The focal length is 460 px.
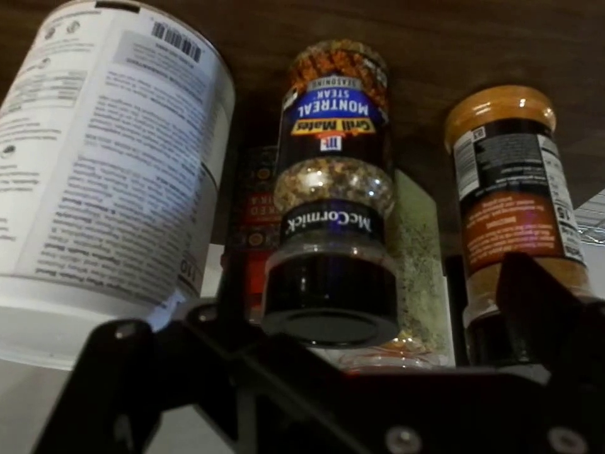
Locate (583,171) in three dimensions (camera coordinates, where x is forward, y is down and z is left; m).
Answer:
(0.302, -0.036, -0.181)

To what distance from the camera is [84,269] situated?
5.98 inches

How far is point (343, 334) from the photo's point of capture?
0.18 m

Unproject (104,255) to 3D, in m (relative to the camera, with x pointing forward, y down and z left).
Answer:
(0.157, 0.010, 0.068)

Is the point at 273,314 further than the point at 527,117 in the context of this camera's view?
No

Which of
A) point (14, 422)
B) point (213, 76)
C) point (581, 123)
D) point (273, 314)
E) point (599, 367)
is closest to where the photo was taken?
point (599, 367)

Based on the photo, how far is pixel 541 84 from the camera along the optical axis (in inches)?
9.47

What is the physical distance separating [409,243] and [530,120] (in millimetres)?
91

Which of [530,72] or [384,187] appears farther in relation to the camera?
[530,72]

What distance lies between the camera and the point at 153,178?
7.06 inches

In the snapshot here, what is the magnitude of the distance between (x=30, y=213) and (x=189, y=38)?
0.11 meters

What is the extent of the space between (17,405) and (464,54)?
464mm

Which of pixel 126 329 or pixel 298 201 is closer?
pixel 126 329

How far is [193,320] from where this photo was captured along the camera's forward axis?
11.2cm

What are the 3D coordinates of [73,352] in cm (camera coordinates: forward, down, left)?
(19.2, 5.3, 9.6)

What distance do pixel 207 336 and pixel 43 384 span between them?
1.363ft

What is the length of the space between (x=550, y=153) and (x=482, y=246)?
0.06 m

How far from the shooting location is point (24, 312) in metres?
0.14

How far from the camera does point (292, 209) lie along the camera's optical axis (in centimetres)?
18.9

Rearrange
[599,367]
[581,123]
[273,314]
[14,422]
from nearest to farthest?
[599,367] → [273,314] → [581,123] → [14,422]

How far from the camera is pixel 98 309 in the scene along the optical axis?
0.490ft

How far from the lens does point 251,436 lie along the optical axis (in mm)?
100

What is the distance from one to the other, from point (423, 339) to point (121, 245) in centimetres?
16.3
